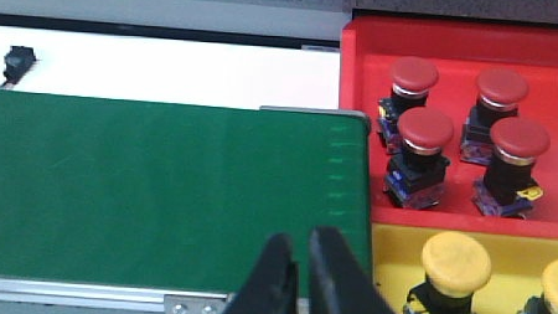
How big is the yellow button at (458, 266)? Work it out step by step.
Physical span ≈ 3.5 cm
Endpoints: (441, 233), (471, 292)
Span in pixels = sqrt((471 - 441)^2 + (292 - 233)^2) = 66 px
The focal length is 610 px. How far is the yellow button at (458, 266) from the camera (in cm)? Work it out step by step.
Depth = focal length * physical span / span in pixels = 610 * 3.5 / 66 = 32.3 cm
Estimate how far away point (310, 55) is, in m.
0.608
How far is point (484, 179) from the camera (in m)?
0.440
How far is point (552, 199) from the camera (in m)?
0.467
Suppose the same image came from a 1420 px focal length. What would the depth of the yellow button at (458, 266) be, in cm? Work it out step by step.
Depth = focal length * physical span / span in pixels = 1420 * 3.5 / 66 = 75.3 cm
